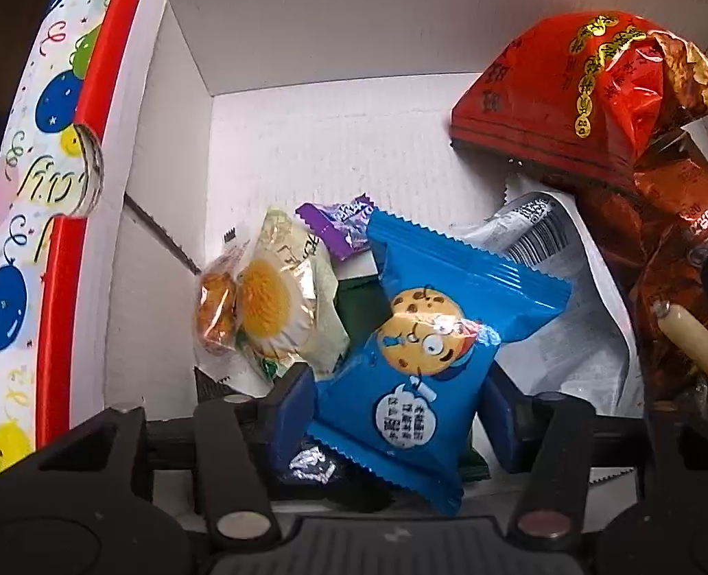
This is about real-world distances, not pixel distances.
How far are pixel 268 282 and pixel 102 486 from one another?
4.72 inches

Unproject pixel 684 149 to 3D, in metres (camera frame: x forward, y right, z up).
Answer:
(0.170, 0.132, 0.054)

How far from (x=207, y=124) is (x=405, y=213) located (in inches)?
4.26

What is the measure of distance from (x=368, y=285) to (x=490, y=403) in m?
0.090

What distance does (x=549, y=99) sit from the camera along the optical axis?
0.553ft

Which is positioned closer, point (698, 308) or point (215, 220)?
point (698, 308)

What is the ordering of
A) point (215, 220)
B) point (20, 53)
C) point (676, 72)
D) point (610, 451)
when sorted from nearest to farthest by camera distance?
1. point (610, 451)
2. point (676, 72)
3. point (215, 220)
4. point (20, 53)

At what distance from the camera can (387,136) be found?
0.775 ft

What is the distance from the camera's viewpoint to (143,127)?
0.527 feet

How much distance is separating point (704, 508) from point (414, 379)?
8.9 cm

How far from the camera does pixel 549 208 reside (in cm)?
17.4

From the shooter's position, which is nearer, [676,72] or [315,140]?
[676,72]

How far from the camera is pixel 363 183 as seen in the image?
0.230 m

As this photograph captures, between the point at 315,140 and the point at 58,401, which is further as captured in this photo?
the point at 315,140

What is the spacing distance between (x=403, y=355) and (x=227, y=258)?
0.328 feet

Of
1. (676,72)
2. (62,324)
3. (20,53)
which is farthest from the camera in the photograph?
(20,53)

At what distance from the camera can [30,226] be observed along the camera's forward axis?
23.5 centimetres

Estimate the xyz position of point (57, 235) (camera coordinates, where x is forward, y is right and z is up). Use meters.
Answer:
(0.114, -0.075, 0.012)

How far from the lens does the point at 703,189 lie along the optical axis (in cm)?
16.0

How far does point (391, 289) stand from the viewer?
0.146m

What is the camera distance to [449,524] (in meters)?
0.061

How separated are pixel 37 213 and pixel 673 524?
290 millimetres

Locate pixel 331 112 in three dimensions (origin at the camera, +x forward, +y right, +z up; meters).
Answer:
(0.242, -0.012, 0.085)
